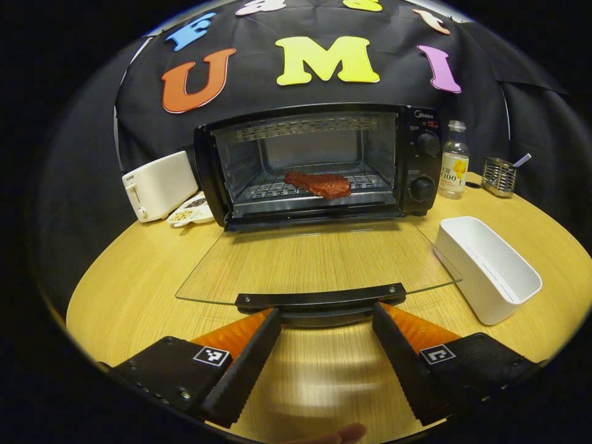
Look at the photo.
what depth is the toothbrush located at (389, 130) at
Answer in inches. No toothbrush in view.
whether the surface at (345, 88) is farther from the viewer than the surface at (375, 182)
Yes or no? Yes.
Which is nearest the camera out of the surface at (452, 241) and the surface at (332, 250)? The surface at (452, 241).
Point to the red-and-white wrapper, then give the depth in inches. Red-and-white wrapper not found.
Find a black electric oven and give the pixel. (317, 163)
